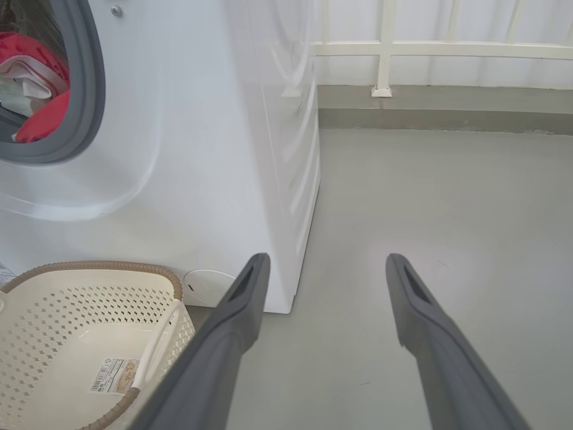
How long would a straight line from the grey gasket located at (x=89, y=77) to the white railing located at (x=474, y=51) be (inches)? 43.7 inches
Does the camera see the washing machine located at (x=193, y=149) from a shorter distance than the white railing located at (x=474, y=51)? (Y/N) Y
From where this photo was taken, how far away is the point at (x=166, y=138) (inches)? 12.1 inches
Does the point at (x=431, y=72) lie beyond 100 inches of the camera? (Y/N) N
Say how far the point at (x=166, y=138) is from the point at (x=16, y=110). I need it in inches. 11.3 inches
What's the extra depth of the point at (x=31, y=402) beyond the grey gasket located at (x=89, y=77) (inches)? 5.7 inches
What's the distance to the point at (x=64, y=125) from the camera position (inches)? 13.5 inches
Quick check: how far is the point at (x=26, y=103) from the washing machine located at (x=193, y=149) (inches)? 11.2 inches
